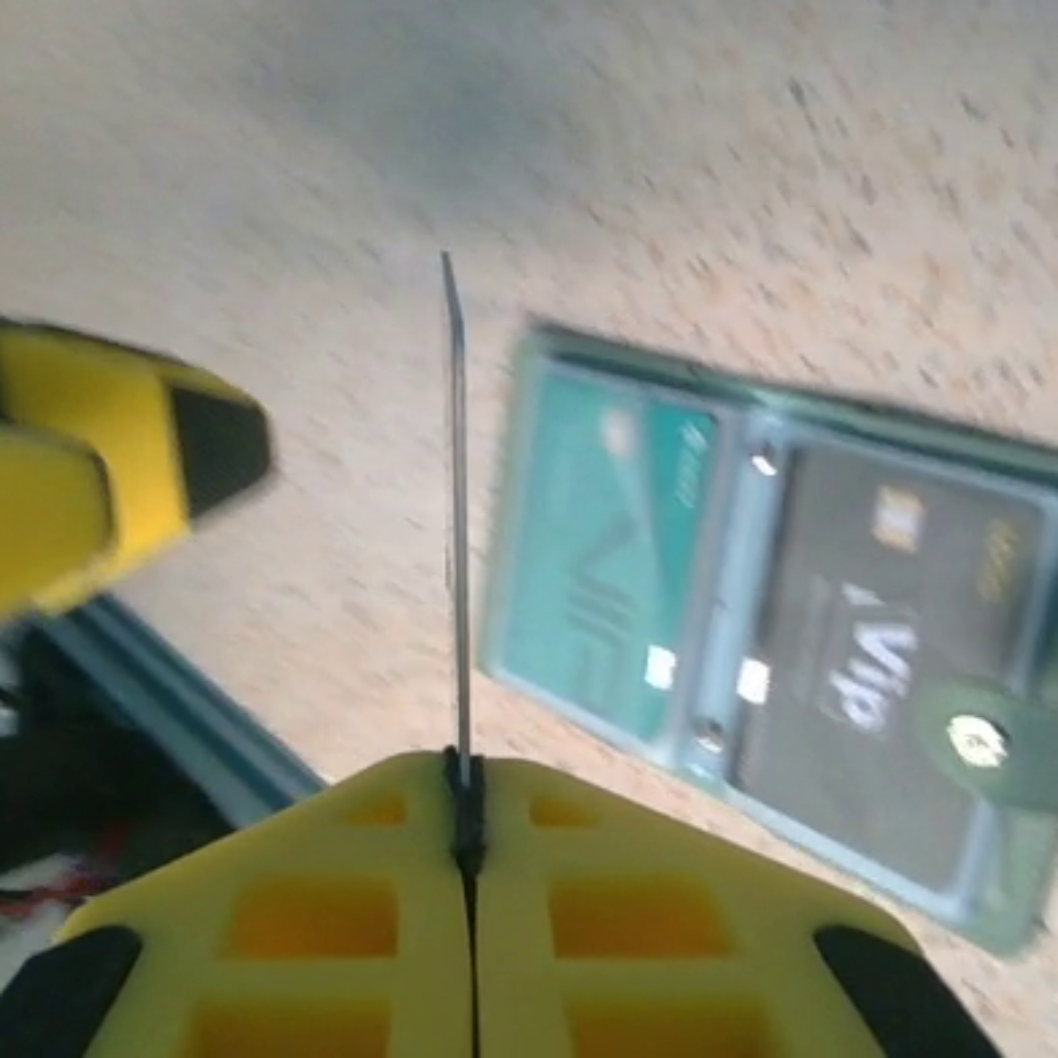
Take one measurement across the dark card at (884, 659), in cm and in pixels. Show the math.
Actual size ≈ 8.6 cm
Edges: (844, 843), (926, 468)
Size in the image = √((926 - 844)² + (843 - 468)²) = 384 px
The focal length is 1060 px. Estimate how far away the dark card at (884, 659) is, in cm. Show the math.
Distance from the camera = focal length × actual size / size in the image = 1060 × 8.6 / 384 = 23.7 cm
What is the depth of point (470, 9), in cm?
31.2
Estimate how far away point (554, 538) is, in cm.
28.6
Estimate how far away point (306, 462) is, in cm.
38.5
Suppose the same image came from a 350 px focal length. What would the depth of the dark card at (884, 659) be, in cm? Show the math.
Distance from the camera = focal length × actual size / size in the image = 350 × 8.6 / 384 = 7.8 cm
